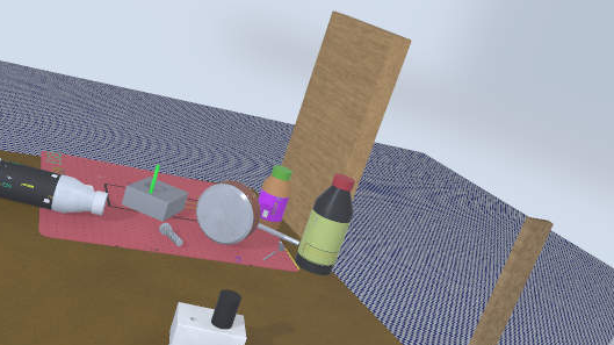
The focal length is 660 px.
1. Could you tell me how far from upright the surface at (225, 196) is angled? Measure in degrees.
Approximately 0°.
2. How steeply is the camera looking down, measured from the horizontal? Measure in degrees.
Approximately 15°.
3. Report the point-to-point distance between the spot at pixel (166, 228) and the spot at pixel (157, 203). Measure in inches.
Approximately 2 inches.
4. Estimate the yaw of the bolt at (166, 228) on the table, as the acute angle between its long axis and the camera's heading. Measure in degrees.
Approximately 44°.
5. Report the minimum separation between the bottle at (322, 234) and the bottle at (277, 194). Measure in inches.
Approximately 3 inches.
